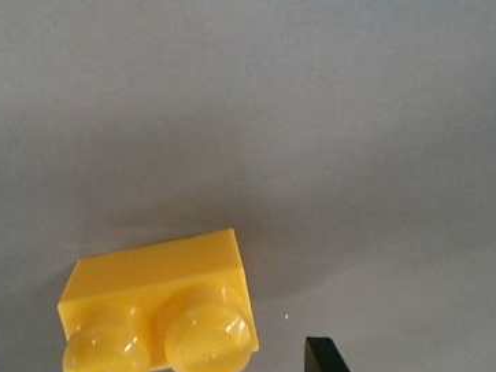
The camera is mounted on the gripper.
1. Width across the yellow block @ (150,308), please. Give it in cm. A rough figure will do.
About 6 cm
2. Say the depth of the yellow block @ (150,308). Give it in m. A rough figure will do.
About 0.17 m
